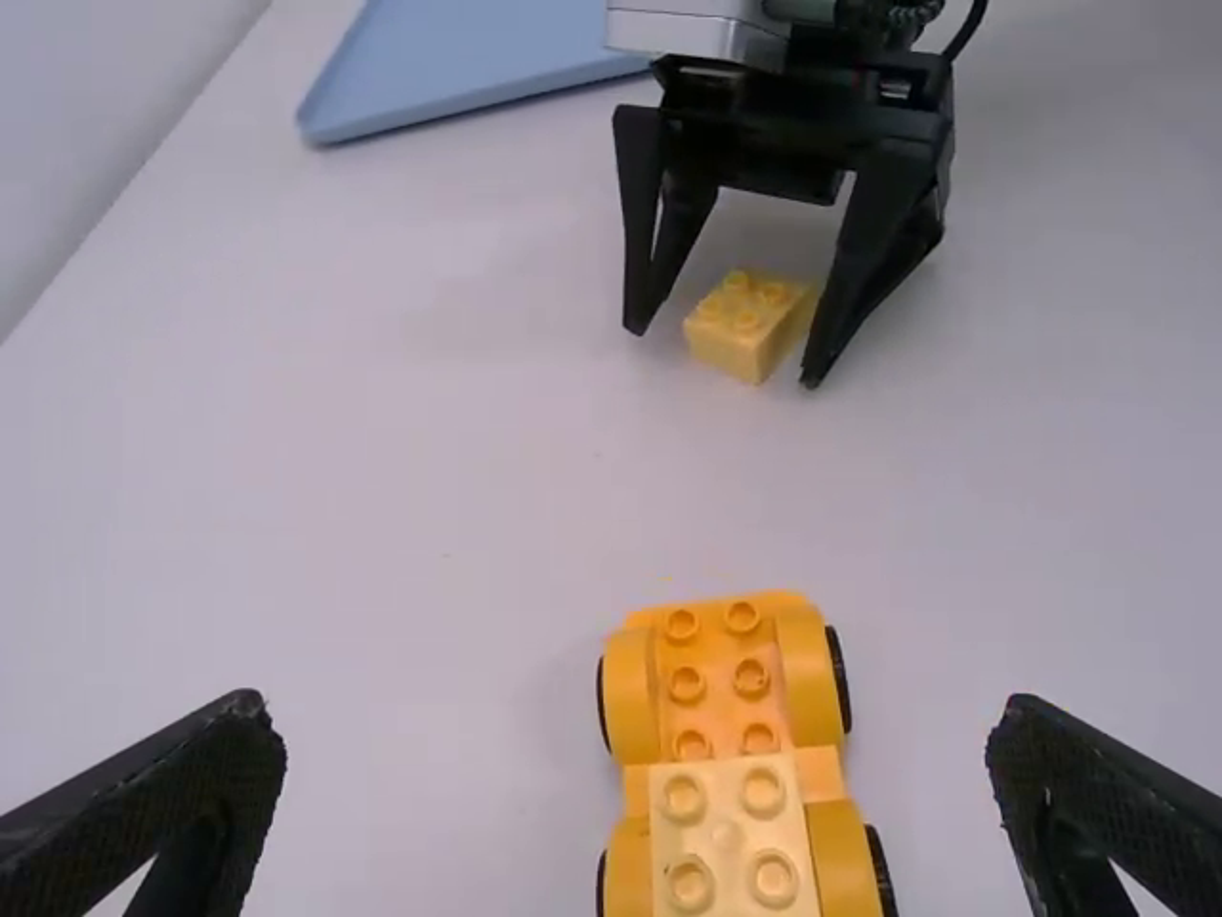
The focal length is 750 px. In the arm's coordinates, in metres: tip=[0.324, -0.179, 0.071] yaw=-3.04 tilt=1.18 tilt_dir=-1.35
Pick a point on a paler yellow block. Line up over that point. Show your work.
Paler yellow block: pixel (730, 837)
Where the gripper would land: (733, 861)
Offset right in the image ≈ 0.000 m
Offset up in the image ≈ 0.004 m
Image right, in the arm's axes = (cos(yaw), sin(yaw)) = (cos(-3.04), sin(-3.04)) = (-0.995, -0.101)
Image up, in the arm's axes = (-sin(yaw), cos(yaw)) = (0.101, -0.995)
Move = offset right × image right + offset up × image up = 0.000 × (-0.995, -0.101) + 0.004 × (0.101, -0.995) = (0.000, -0.004) m
Target = tip + move = (0.324, -0.179) + (0.000, -0.004) = (0.324, -0.183) m
Distance to move = √(0.000² + (-0.004)²) = 0.004 m
Lined up already (within 0.02 m)? 0.004 < 0.02, so yes
